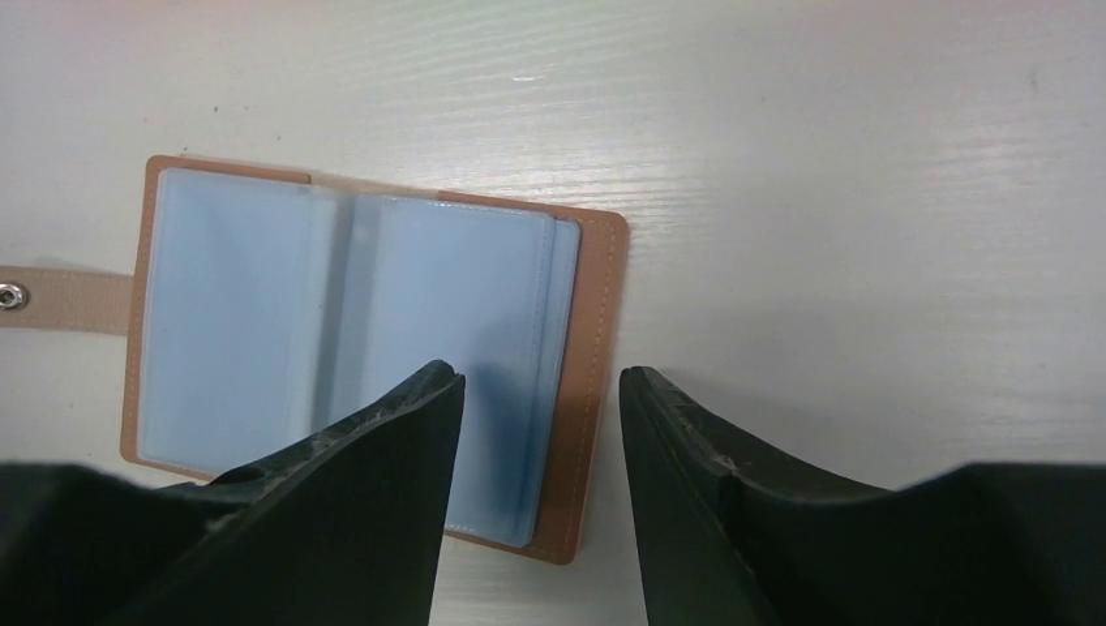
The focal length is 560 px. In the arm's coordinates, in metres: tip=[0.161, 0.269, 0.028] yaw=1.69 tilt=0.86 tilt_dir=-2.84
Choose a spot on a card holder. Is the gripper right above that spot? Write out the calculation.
Card holder: at (320, 287)
Spot straight below the gripper: (554, 369)
Gap right in the image ≈ -0.077 m
Gap up in the image ≈ 0.023 m
Image right, in the arm's axes = (cos(yaw), sin(yaw)) = (cos(1.69), sin(1.69)) = (-0.119, 0.993)
Image up, in the arm's axes = (-sin(yaw), cos(yaw)) = (-0.993, -0.119)
Move = gap right * image right + gap up * image up = -0.077 * (-0.119, 0.993) + 0.023 * (-0.993, -0.119) = (-0.014, -0.079) m
Target = tip + move = (0.161, 0.269) + (-0.014, -0.079) = (0.147, 0.190) m
Distance to move = sqrt((-0.014)^2 + (-0.079)^2) = 0.080 m
Lined up (within 0.02 m)? 0.080 >= 0.02, so no
